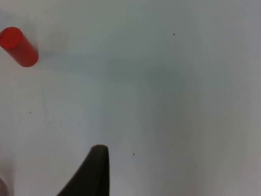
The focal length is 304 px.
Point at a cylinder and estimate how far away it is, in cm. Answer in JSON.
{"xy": [18, 46], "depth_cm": 35.9}
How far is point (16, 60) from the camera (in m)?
0.392
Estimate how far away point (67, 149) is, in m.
0.372
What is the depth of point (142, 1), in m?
0.437
